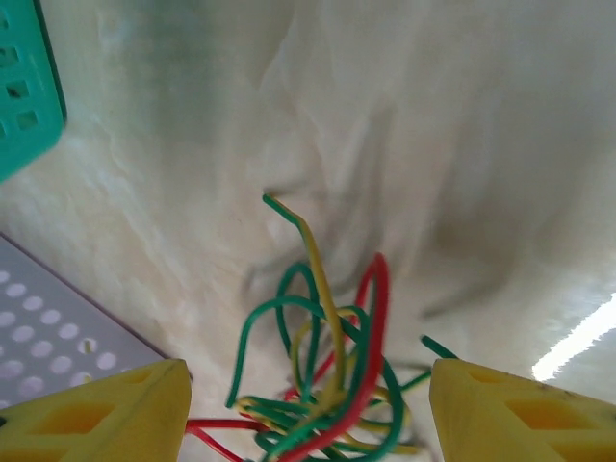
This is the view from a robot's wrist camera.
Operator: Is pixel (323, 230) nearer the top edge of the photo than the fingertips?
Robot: Yes.
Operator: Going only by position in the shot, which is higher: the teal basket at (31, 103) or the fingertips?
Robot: The teal basket at (31, 103).
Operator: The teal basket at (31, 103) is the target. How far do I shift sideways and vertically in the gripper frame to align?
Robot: Left: 10.1 cm, up: 5.6 cm.
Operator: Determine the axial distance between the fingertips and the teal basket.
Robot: 7.5 cm.
